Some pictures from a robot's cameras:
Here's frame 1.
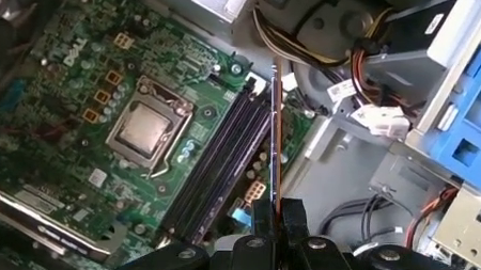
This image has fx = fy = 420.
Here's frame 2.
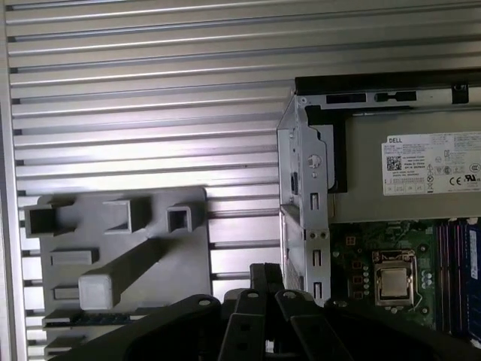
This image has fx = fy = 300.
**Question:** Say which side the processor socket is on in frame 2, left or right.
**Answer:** Right.

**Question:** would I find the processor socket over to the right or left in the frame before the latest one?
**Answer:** Left.

